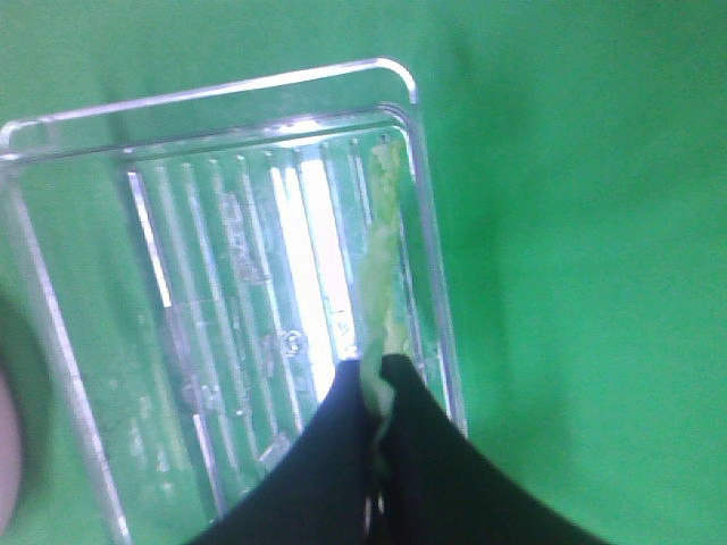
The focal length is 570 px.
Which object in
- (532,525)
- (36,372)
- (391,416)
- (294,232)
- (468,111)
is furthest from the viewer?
(36,372)

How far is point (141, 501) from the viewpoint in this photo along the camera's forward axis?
26.4cm

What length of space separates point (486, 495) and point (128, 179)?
193 millimetres

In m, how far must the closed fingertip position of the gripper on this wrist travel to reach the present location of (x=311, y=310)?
0.10

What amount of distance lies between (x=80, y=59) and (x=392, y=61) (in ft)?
0.38

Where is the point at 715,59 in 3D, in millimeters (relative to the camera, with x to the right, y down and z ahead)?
(107, -59, 175)

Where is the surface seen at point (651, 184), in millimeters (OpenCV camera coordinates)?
(95, -22, 189)

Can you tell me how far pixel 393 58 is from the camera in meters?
0.19

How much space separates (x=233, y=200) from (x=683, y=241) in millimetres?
159

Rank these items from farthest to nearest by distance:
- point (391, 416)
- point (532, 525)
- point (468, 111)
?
point (468, 111), point (391, 416), point (532, 525)

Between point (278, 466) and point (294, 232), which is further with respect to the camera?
point (294, 232)

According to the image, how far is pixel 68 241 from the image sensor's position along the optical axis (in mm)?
233

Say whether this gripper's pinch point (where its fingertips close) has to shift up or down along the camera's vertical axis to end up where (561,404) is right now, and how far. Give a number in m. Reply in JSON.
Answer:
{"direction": "down", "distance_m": 0.026}

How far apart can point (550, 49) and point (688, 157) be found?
57 millimetres

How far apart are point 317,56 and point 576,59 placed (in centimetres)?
8.5

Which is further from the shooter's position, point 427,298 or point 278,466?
point 427,298

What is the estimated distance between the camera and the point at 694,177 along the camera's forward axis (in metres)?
0.19

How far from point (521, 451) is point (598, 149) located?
0.388 feet

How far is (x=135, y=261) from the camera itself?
229 mm

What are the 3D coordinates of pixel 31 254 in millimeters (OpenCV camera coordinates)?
(-138, 1, 239)

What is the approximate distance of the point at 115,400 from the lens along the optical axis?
0.25m

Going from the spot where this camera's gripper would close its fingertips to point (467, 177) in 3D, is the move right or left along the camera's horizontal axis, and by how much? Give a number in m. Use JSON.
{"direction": "right", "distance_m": 0.036}

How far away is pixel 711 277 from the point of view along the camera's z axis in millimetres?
193

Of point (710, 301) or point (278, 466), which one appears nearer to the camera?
point (278, 466)

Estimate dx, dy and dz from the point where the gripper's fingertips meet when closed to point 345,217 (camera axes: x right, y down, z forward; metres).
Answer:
(-0.007, -0.044, 0.090)

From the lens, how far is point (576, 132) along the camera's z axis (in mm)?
188

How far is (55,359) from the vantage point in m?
0.25
